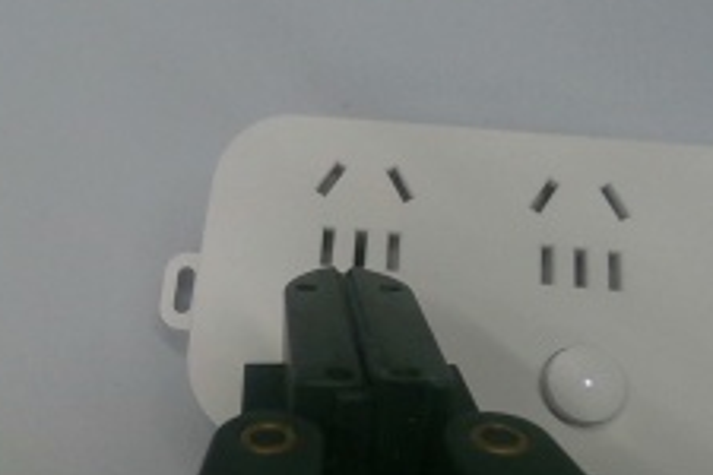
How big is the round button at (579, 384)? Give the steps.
Actual size ~ 1.5 cm
Edges: (543, 384), (625, 384)
Size in pixels = 625 - 543 = 82 px
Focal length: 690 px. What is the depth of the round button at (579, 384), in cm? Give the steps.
Distance from the camera = focal length * actual size / size in pixels = 690 * 1.5 / 82 = 12.6 cm
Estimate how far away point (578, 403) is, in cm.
12.3
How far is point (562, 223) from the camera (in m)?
0.133
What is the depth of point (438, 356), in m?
0.079
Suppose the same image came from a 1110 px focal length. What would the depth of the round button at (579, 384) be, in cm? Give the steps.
Distance from the camera = focal length * actual size / size in pixels = 1110 * 1.5 / 82 = 20.3 cm
